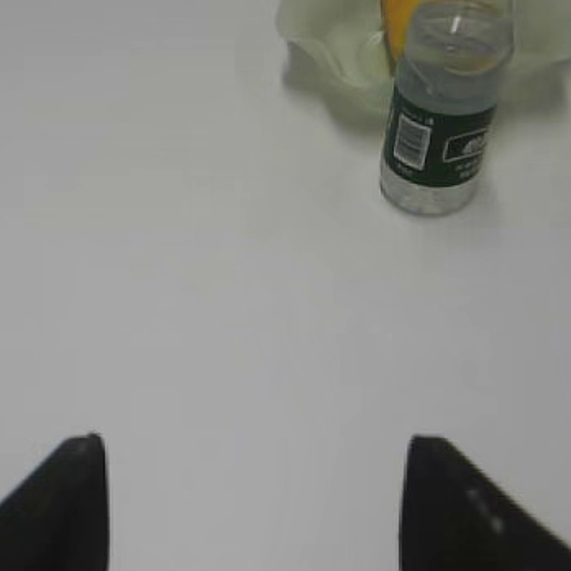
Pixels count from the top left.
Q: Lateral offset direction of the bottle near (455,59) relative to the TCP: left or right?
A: right
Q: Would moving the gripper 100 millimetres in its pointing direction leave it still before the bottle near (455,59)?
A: yes
